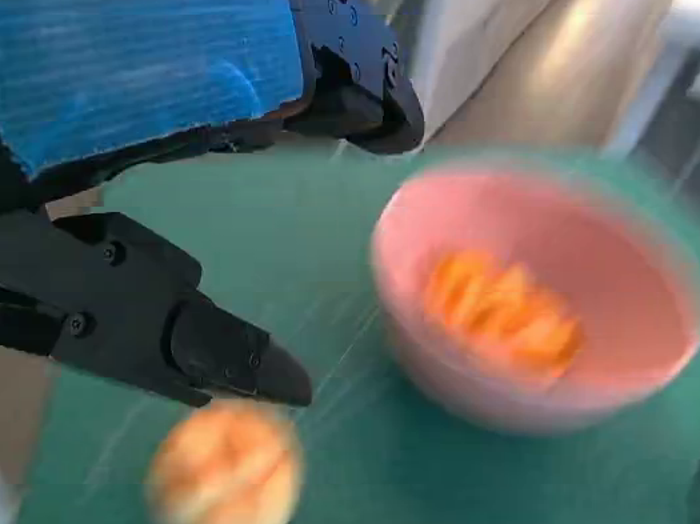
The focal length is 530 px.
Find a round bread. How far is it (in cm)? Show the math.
Position in the image: (226, 482)
Opposite edges: (144, 484), (302, 484)
Span in the image = 302 − 144 = 158 px
Actual span ≈ 8.0 cm
Depth = focal length × actual span / span in the image = 530 × 8.0 / 158 = 26.8 cm
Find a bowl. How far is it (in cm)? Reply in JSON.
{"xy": [624, 283], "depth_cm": 33.9}
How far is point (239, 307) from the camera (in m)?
0.393
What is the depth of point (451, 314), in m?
0.357
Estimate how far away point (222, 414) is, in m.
0.279
